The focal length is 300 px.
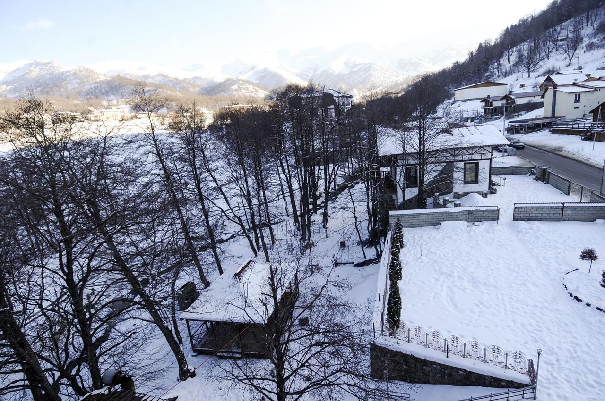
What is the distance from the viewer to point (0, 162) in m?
8.16

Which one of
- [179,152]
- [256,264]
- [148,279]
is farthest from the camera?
[179,152]

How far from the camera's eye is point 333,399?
7.72 m

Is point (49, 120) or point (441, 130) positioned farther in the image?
point (441, 130)

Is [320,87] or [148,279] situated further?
[320,87]

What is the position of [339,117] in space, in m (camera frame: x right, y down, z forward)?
(2.81, -6.32, 22.86)

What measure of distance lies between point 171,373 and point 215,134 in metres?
21.1

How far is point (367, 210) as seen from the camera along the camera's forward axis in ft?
65.8

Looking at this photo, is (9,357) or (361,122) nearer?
(9,357)

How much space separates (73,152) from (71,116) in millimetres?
1155

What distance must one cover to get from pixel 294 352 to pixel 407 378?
4.56m

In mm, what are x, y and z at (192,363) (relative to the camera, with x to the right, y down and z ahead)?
(-4664, 6951, 12812)

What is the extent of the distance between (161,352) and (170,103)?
12973 mm

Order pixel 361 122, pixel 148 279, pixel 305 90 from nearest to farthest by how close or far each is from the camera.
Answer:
pixel 148 279 < pixel 305 90 < pixel 361 122

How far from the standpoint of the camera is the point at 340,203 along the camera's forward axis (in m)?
26.0

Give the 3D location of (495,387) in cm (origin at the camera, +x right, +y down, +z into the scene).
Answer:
(478, 465, 749)

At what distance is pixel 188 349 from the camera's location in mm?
13688

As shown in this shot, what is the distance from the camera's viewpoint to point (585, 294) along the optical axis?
9617 mm

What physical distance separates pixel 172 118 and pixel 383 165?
14622mm

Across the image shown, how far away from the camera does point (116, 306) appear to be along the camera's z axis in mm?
15805

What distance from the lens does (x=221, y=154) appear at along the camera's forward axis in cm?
2339

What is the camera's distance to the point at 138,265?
32.7 feet

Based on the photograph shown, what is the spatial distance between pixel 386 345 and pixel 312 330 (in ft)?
8.76
